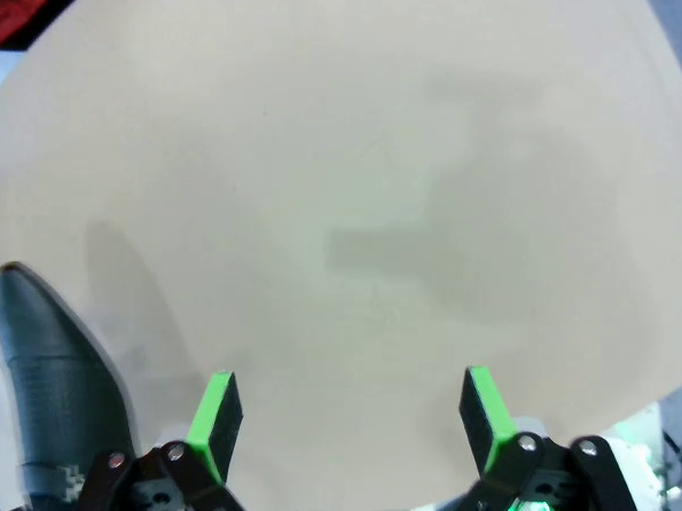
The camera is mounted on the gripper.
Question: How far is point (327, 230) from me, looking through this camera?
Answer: about 11.9 in

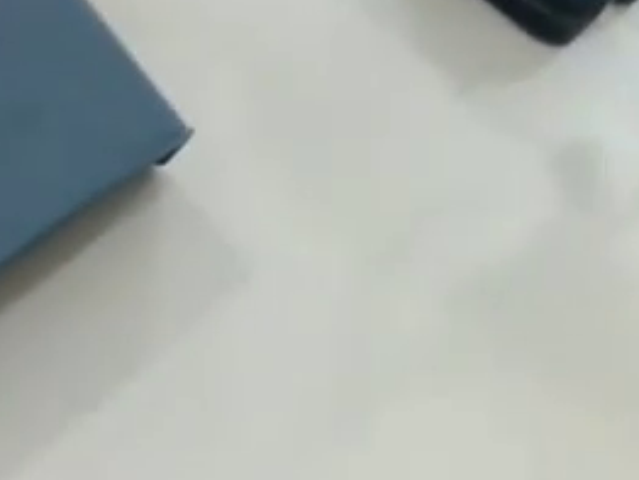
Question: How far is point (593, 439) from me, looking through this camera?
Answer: about 19.3 in

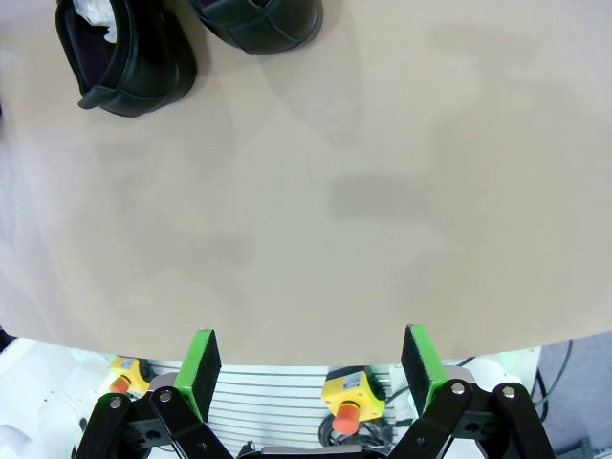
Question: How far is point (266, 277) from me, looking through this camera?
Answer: about 12.7 in

